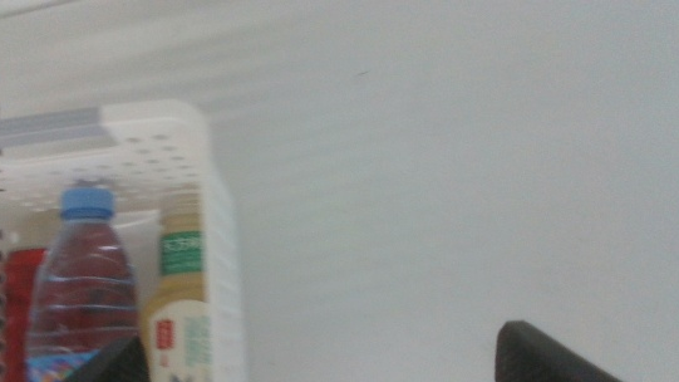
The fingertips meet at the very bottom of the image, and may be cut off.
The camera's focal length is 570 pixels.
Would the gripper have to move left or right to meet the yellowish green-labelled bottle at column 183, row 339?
Left
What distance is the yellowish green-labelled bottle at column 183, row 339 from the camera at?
Approximately 36.2 centimeters
